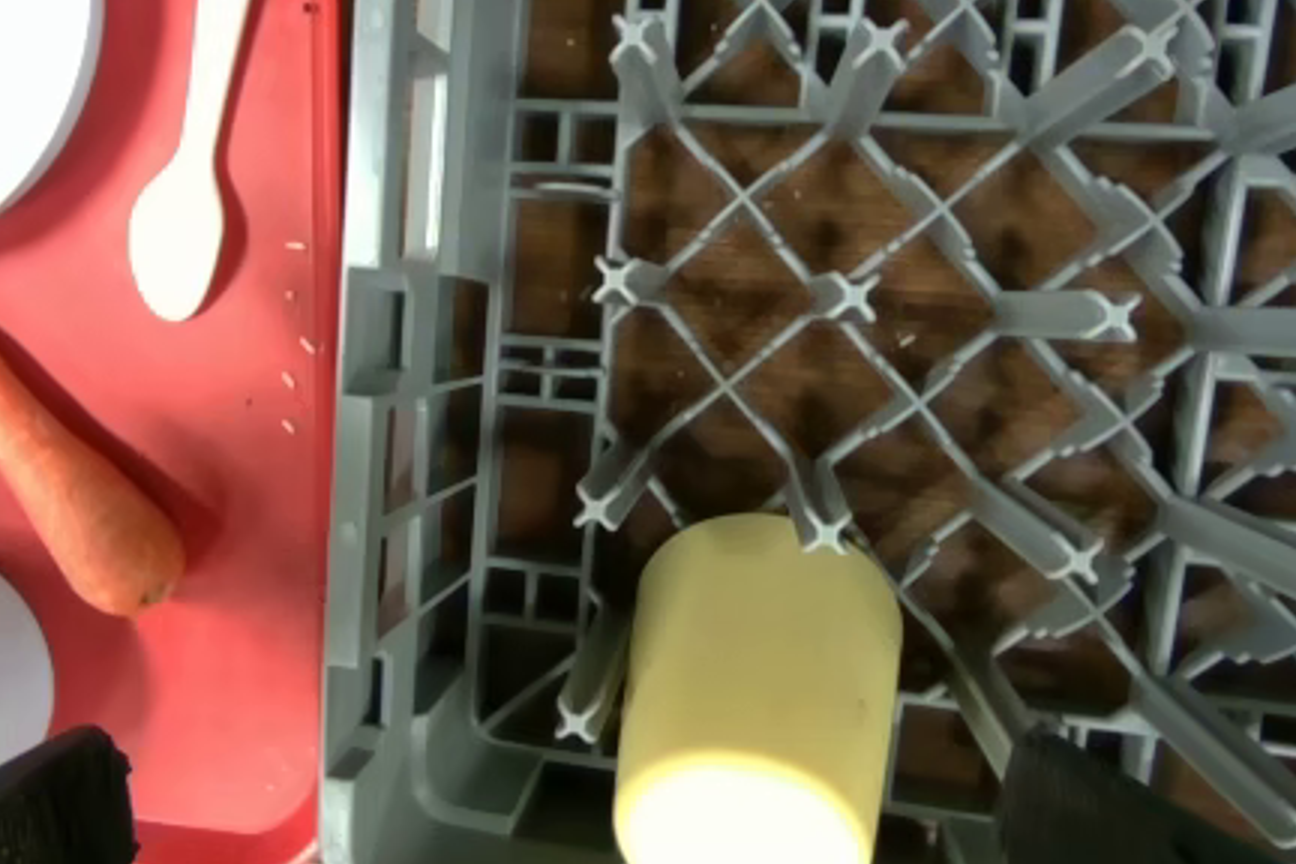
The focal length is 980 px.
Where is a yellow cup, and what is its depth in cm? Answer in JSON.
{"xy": [766, 634], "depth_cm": 22.5}
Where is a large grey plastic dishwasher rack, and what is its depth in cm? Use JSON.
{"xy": [493, 799], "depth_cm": 28.8}
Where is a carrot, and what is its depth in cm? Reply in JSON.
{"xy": [106, 532], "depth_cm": 32.2}
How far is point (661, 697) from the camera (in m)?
0.224
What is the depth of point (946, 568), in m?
0.295
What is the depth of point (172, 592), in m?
0.348
